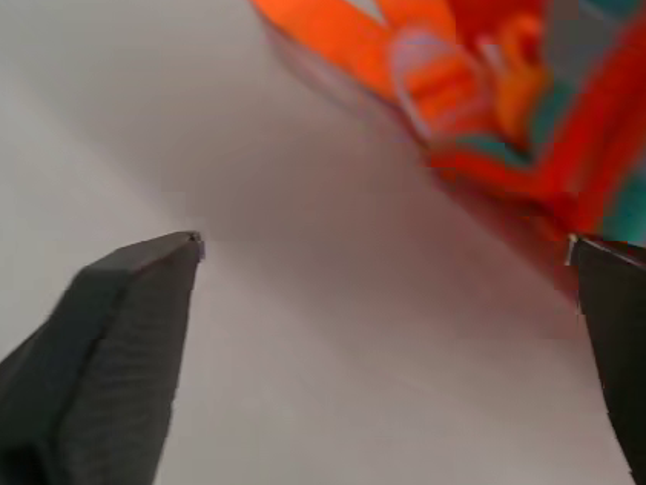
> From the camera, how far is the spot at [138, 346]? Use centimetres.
7.3
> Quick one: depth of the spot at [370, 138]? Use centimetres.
25.2
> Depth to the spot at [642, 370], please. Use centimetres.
7.6
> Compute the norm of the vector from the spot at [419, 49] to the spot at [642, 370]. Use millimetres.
182
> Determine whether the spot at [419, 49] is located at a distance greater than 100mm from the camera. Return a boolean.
true
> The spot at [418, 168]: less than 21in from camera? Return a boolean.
true
